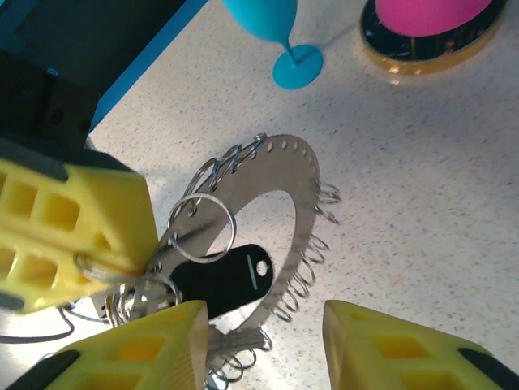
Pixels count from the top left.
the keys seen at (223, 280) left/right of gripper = left
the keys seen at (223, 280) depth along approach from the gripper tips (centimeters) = 2.9
